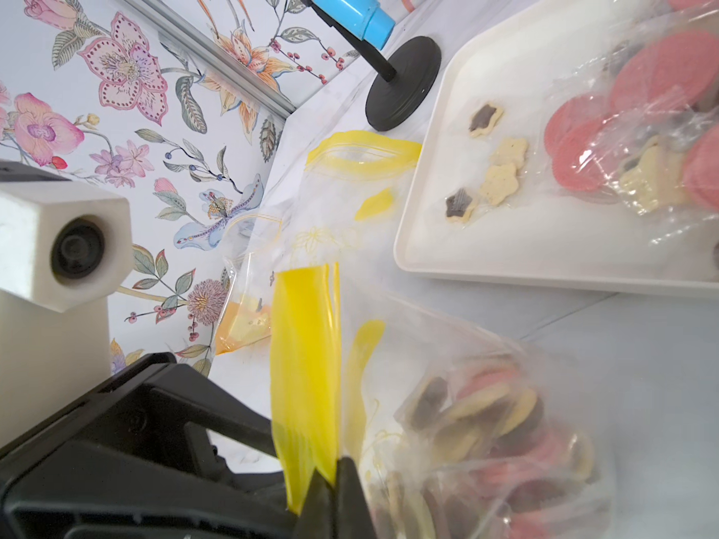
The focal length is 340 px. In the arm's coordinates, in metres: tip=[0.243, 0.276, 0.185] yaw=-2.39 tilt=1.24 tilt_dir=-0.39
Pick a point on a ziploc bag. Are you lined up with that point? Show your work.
Ziploc bag: pixel (341, 218)
Spot straight below the gripper: (330, 489)
Offset right in the picture ≈ -0.164 m, after correcting for the viewing angle (in raw pixels, the point is right of the landing spot)
Offset up in the picture ≈ 0.317 m
Picture right, in the arm's axes = (cos(yaw), sin(yaw)) = (cos(-2.39), sin(-2.39)) = (-0.731, -0.683)
Picture up, in the arm's axes = (-sin(yaw), cos(yaw)) = (0.683, -0.731)
Move = offset right · picture right + offset up · picture up = -0.164 · (-0.731, -0.683) + 0.317 · (0.683, -0.731) = (0.336, -0.120) m
New position = tip + move = (0.243, 0.276) + (0.336, -0.120) = (0.579, 0.156) m
Distance to move = √(0.336² + (-0.120)²) = 0.357 m
Lined up (within 0.02 m)? 0.357 ≥ 0.02, so no
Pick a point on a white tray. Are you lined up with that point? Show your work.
White tray: pixel (559, 241)
Spot straight below the gripper: (330, 489)
Offset right in the picture ≈ 0.045 m
Offset up in the picture ≈ 0.142 m
Picture right, in the arm's axes = (cos(yaw), sin(yaw)) = (cos(-2.39), sin(-2.39)) = (-0.731, -0.683)
Picture up, in the arm's axes = (-sin(yaw), cos(yaw)) = (0.683, -0.731)
Move = offset right · picture right + offset up · picture up = 0.045 · (-0.731, -0.683) + 0.142 · (0.683, -0.731) = (0.064, -0.135) m
New position = tip + move = (0.243, 0.276) + (0.064, -0.135) = (0.307, 0.141) m
Distance to move = √(0.064² + (-0.135)²) = 0.149 m
Lined up (within 0.02 m)? 0.149 ≥ 0.02, so no
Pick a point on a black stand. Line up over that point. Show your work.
Black stand: pixel (406, 75)
Spot straight below the gripper: (330, 489)
Offset right in the picture ≈ -0.025 m, after correcting for the viewing angle (in raw pixels, the point is right of the landing spot)
Offset up in the picture ≈ 0.424 m
Picture right, in the arm's axes = (cos(yaw), sin(yaw)) = (cos(-2.39), sin(-2.39)) = (-0.731, -0.683)
Picture up, in the arm's axes = (-sin(yaw), cos(yaw)) = (0.683, -0.731)
Move = offset right · picture right + offset up · picture up = -0.025 · (-0.731, -0.683) + 0.424 · (0.683, -0.731) = (0.308, -0.293) m
New position = tip + move = (0.243, 0.276) + (0.308, -0.293) = (0.551, -0.017) m
Distance to move = √(0.308² + (-0.293)²) = 0.425 m
Lined up before moving (within 0.02 m)? 0.425 ≥ 0.02, so no
